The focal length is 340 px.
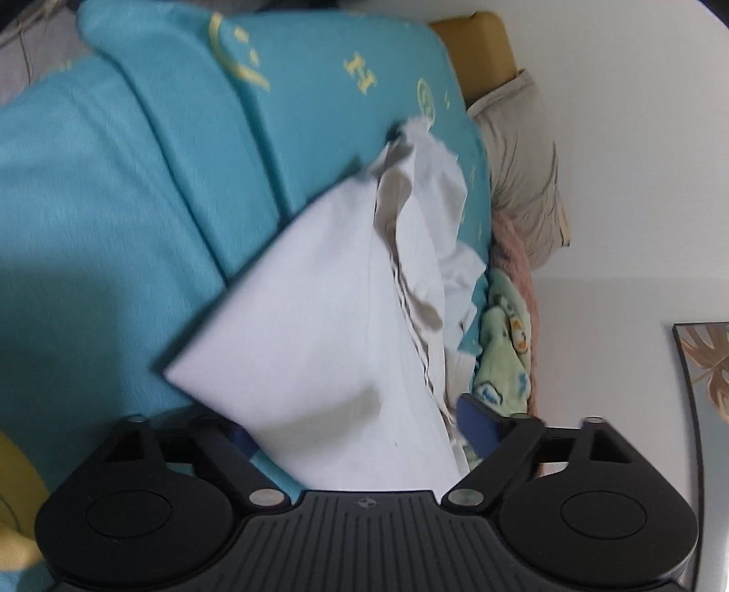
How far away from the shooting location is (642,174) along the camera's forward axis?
0.839 meters

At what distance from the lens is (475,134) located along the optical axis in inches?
27.45

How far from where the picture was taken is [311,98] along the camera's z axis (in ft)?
0.618

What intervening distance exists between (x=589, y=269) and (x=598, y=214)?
276 millimetres

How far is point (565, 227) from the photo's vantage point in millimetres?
1071

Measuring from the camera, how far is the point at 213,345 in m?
0.109

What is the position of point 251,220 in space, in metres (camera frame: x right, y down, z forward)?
(-0.053, -0.045, 0.145)

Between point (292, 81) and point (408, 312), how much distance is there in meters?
0.182

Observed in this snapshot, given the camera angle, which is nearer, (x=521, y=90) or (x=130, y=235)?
(x=130, y=235)

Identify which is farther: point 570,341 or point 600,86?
point 570,341

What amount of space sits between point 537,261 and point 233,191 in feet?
3.897

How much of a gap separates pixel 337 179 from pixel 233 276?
0.111 meters

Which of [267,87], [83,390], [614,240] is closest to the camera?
[83,390]

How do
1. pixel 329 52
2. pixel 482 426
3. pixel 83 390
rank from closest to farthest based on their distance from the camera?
pixel 83 390 → pixel 482 426 → pixel 329 52

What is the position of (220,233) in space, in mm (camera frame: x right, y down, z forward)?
(-62, -35, 129)

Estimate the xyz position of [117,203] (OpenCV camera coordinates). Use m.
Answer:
(-0.089, -0.041, 0.091)

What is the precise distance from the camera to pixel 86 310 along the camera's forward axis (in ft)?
0.269

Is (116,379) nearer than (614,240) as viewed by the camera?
Yes

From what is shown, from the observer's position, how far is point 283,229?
163 millimetres

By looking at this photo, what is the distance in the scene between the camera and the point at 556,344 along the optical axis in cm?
112.4

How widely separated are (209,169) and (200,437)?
10.8 centimetres

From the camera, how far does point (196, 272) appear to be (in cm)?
12.1

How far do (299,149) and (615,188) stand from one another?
127.2 centimetres
